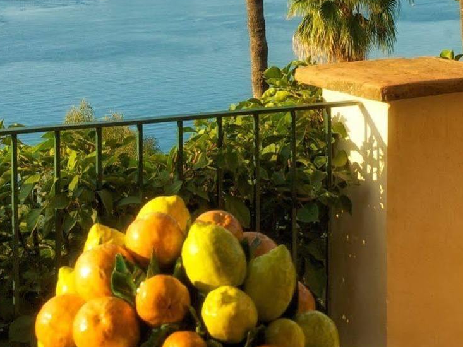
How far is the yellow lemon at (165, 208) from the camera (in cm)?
127.3
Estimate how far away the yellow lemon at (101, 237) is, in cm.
128.7
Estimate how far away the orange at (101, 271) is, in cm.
118.9
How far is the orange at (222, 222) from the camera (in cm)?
123.3
